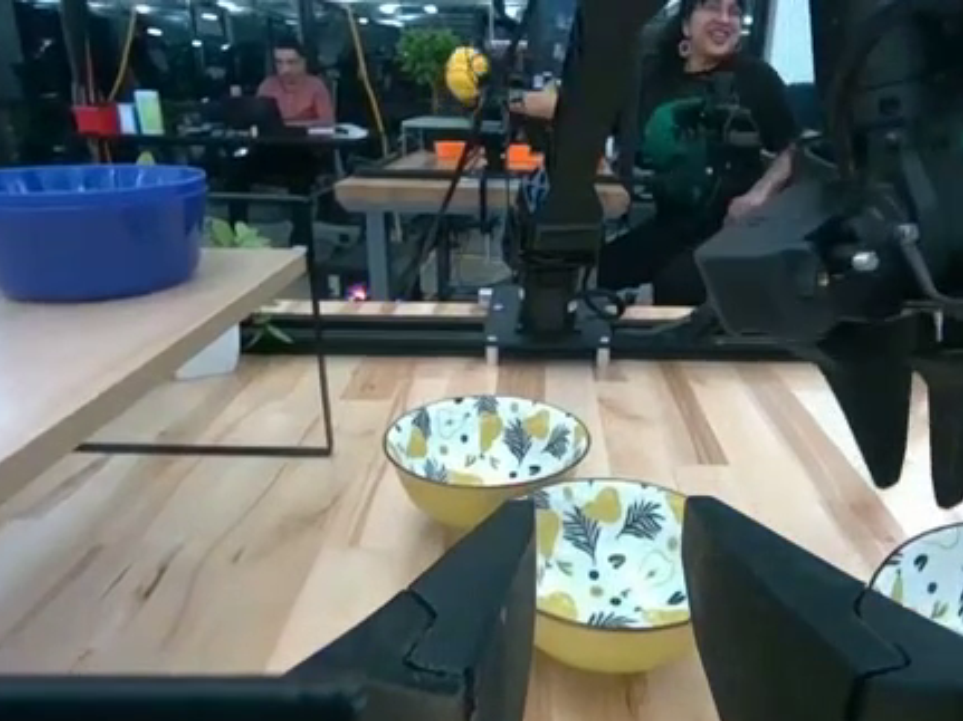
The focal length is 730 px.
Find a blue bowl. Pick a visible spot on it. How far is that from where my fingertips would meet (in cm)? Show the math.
Where the fingertips would meet: pixel (617, 534), depth ≈ 11.0 cm
Blue bowl: pixel (90, 253), depth ≈ 33.5 cm
Forward = object depth - fingertip depth = 33.5 - 11.0 = 22.5 cm
Right of the fingertips ≈ -22.4 cm
Down from the fingertips ≈ -9.2 cm
Straight-line distance = sqrt(forward^2 + right^2 + down^2) = sqrt(22.5^2 + (-22.4)^2 + (-9.2)^2) = 33.1 cm
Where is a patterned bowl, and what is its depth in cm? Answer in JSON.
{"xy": [613, 601], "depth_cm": 36.8}
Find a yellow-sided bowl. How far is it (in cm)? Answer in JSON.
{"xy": [479, 447], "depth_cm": 48.2}
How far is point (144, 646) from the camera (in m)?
0.343
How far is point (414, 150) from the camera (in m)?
2.477
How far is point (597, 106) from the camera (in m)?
0.550
